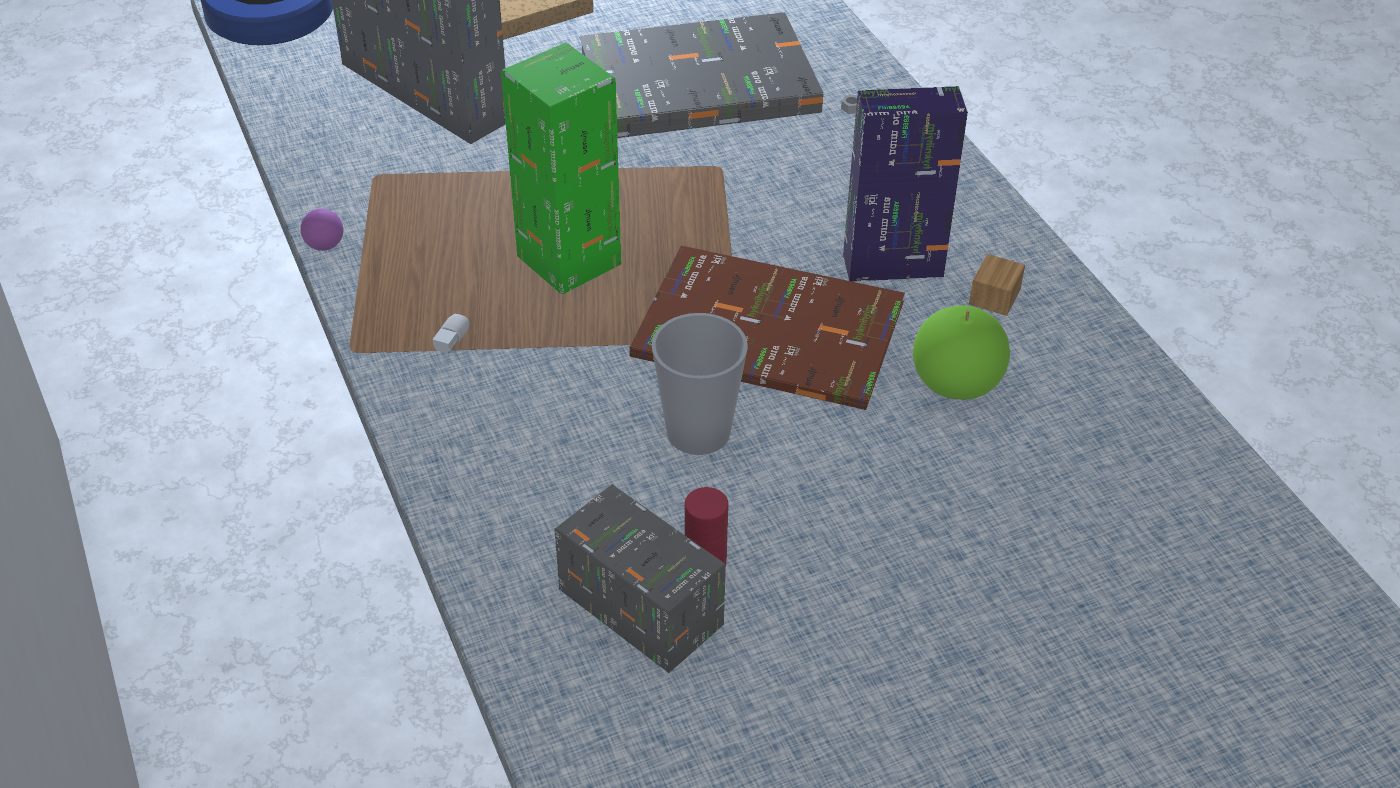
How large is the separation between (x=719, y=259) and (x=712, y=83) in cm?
26.9

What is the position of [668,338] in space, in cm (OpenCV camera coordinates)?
(-2.6, -4.6, 139.5)

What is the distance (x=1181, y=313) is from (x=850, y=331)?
1.138 m

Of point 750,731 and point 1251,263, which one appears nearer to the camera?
point 750,731

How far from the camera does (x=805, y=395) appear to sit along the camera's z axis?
1.471 meters

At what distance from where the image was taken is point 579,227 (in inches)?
60.06

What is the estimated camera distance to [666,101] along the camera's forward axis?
1742mm

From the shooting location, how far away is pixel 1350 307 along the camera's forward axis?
2.507 meters

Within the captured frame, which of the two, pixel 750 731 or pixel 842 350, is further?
pixel 842 350

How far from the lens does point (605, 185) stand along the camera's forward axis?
1517 mm

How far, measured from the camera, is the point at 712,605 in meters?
1.261

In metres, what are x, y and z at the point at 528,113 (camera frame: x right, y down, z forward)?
(-0.147, -0.241, 1.451)

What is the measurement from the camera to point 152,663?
6.657ft

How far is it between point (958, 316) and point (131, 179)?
1717 millimetres

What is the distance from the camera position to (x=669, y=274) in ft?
5.146

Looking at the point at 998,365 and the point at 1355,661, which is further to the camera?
the point at 998,365

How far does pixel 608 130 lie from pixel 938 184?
0.298 meters
